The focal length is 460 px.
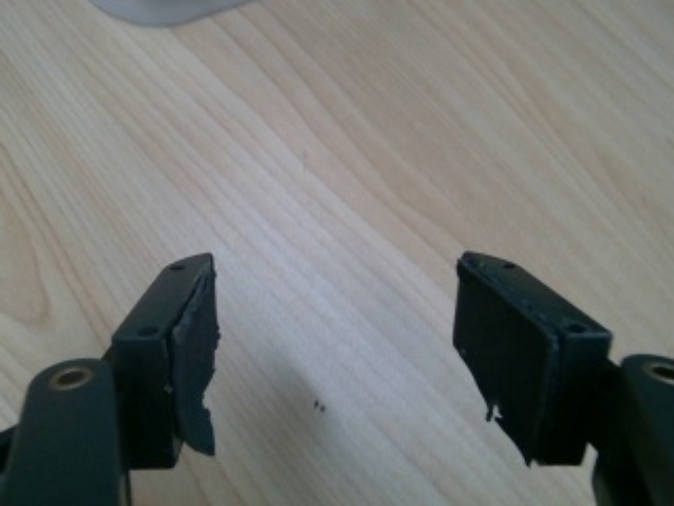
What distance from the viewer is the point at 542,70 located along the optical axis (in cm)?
24.8

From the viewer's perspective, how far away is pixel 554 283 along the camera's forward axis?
0.630 ft

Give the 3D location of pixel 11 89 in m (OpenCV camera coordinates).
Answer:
(-0.107, -0.054, 0.141)

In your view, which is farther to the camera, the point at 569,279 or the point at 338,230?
the point at 569,279

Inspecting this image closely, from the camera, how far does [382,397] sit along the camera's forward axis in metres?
0.145

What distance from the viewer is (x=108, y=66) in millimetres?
158

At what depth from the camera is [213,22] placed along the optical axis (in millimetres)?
183

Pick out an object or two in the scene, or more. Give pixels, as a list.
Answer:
- box [169, 7]

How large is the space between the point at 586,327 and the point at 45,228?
0.137 meters

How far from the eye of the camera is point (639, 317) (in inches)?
7.91

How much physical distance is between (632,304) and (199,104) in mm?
194

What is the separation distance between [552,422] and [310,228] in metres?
0.103

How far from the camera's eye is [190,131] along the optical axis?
159mm

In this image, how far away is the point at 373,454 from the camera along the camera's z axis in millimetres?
137

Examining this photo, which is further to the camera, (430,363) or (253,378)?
(430,363)

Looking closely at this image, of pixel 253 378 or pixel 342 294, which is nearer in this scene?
pixel 253 378

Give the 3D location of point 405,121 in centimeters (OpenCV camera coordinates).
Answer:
(2.9, -5.6, 19.8)

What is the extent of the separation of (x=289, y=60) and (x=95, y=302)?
124 mm
